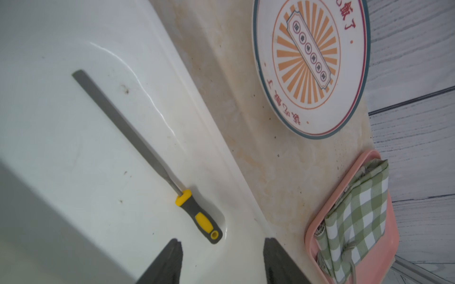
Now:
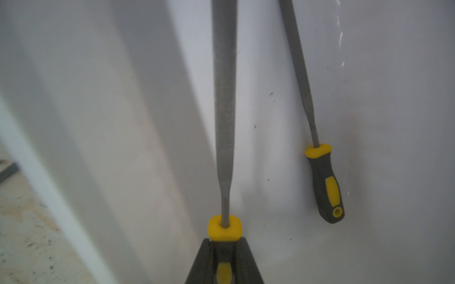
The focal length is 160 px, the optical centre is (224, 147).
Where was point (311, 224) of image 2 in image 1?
[206, 248]
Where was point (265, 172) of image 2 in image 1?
[147, 229]
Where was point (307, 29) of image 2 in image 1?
[137, 118]
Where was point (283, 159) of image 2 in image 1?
[159, 213]
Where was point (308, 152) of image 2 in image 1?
[177, 201]
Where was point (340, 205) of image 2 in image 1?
[215, 229]
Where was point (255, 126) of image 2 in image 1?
[121, 201]
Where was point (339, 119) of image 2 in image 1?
[192, 169]
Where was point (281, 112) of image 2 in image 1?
[140, 181]
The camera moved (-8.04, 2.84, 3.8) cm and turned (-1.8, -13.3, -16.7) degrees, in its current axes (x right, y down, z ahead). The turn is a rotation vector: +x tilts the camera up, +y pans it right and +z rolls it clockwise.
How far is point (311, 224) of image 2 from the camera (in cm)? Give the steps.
Match in image 1: (206, 248)
Lens distortion: small, but non-square pixels can throw off triangulation
Depth by eye ≈ 13.4 cm
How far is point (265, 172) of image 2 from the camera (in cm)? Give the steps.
Match in image 1: (147, 229)
Lens distortion: small, but non-square pixels can throw off triangulation
Depth by eye ≈ 11.8 cm
